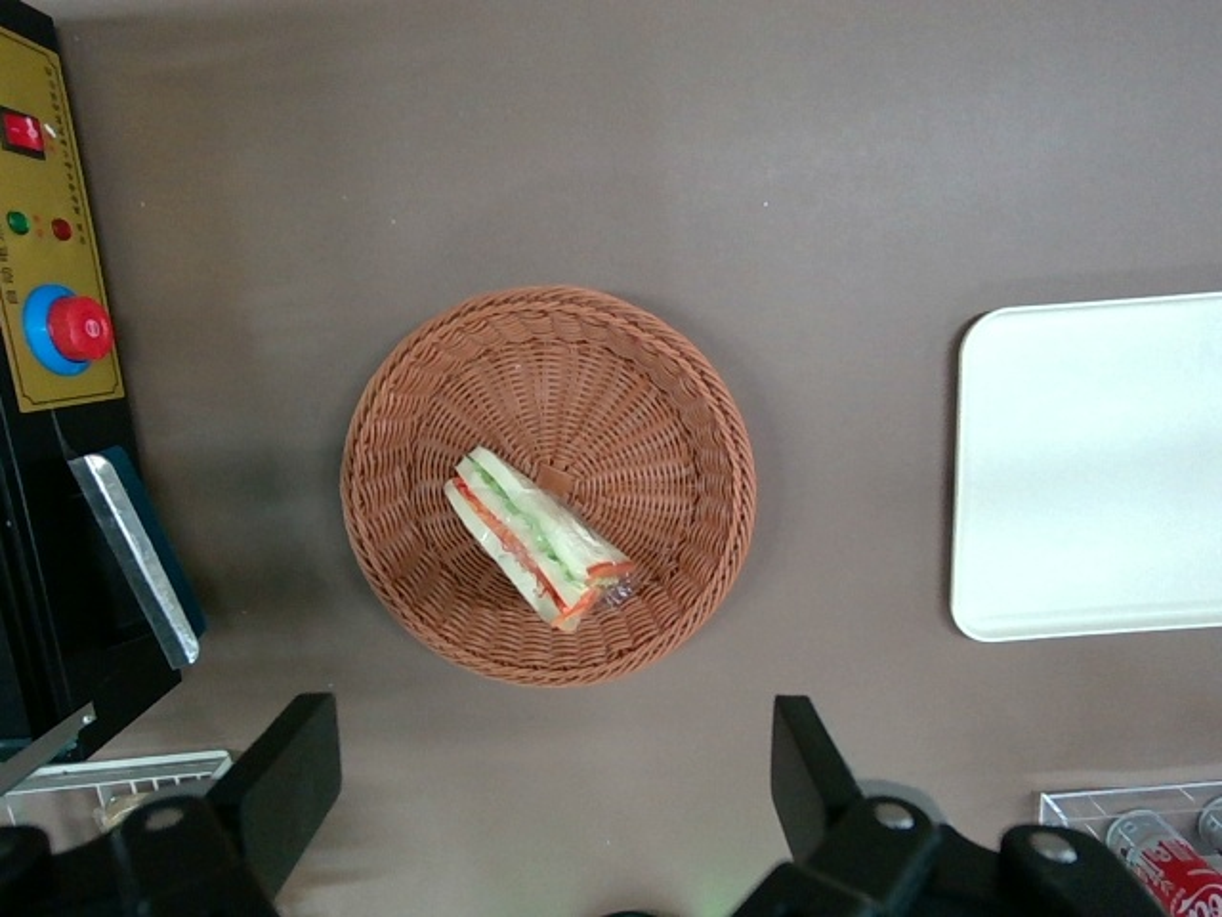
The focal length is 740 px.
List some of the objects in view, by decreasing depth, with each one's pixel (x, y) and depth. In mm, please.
- white wire basket: [75, 805], 651 mm
- white wire basket: [1093, 810], 639 mm
- red soda can: [1167, 866], 581 mm
- white tray: [1089, 493], 571 mm
- brown wicker basket: [590, 394], 548 mm
- wrapped sandwich: [562, 568], 476 mm

